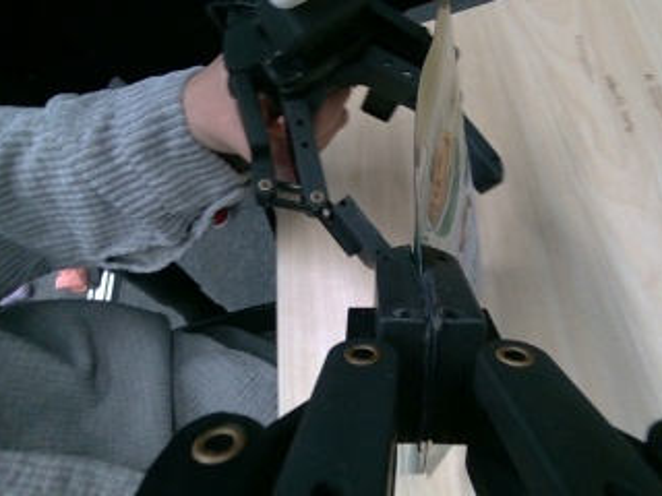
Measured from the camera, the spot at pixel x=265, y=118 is 220 millimetres away.
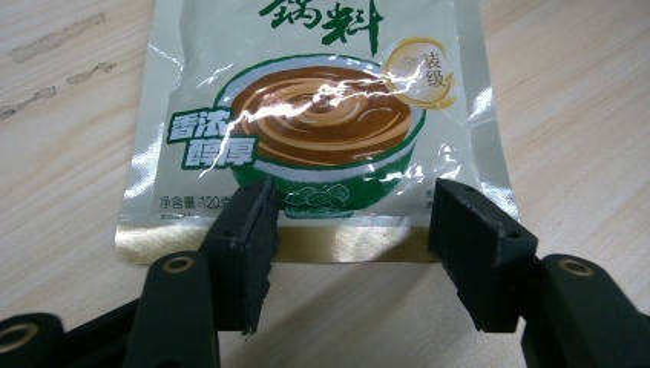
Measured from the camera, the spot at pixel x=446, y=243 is 85 millimetres away.
